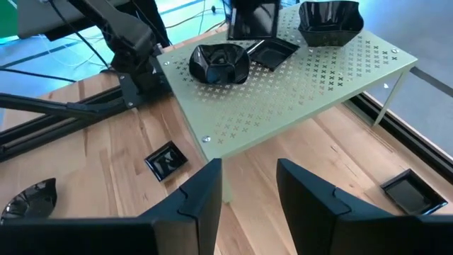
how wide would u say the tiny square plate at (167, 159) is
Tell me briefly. Something like 62 millimetres.
